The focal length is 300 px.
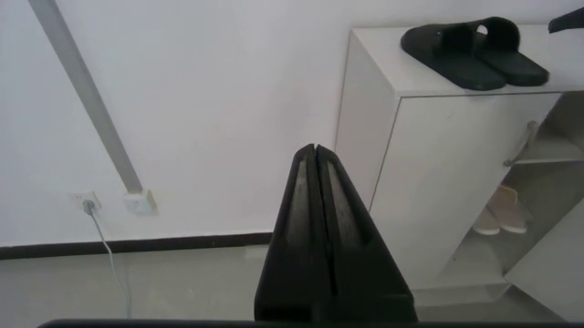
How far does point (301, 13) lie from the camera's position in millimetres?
547

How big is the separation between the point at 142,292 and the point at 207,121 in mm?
578

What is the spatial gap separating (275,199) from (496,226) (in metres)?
0.55

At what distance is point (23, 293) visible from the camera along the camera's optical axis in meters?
0.86

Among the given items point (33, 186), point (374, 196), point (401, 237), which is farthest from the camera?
point (33, 186)

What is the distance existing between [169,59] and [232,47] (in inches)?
4.97

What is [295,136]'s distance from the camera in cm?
71.7

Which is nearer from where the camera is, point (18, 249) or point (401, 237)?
point (401, 237)

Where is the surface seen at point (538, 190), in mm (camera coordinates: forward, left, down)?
(684, -584, 52)

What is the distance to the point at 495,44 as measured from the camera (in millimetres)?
434

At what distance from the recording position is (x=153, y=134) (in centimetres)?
67.9

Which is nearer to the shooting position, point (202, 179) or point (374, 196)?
point (374, 196)

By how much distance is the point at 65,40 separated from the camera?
1.735 ft

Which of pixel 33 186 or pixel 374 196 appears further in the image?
pixel 33 186

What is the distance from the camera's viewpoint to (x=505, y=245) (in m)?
0.79

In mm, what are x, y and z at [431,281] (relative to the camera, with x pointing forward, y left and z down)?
(765, -366, 294)

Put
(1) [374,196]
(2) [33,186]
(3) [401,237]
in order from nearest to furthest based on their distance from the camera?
(1) [374,196], (3) [401,237], (2) [33,186]

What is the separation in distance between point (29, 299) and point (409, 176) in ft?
3.58

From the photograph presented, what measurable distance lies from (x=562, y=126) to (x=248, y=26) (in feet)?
2.27

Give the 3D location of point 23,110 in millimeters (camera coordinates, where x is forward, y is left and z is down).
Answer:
(613, 565, -123)

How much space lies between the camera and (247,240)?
955 mm

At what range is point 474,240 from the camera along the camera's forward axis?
2.885 feet

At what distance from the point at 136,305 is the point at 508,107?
1001 mm
